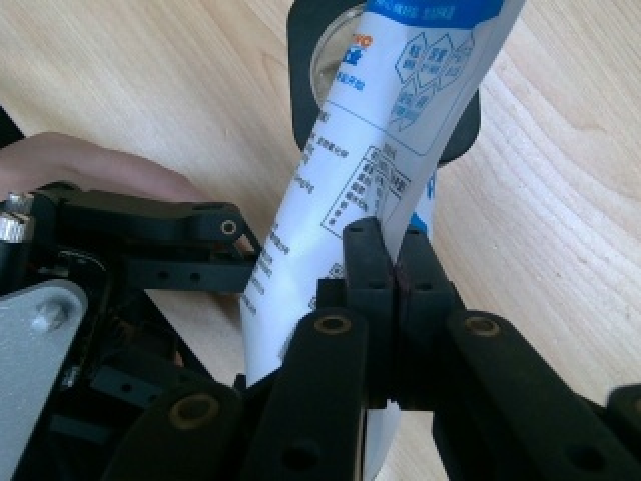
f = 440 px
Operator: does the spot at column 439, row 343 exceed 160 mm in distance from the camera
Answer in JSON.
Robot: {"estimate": false}
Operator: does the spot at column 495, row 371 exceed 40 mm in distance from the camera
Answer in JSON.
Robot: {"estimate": true}
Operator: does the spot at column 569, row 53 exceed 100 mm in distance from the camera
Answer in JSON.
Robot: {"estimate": true}
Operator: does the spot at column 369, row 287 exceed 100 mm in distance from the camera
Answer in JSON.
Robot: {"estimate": false}
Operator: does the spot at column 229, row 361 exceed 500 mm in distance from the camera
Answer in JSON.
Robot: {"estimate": false}
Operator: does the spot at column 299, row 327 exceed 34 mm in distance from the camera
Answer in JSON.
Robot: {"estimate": true}
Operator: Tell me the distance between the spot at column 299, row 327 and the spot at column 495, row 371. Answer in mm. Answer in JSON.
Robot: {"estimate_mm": 31}
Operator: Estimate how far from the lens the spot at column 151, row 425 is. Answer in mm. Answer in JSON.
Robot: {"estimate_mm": 55}
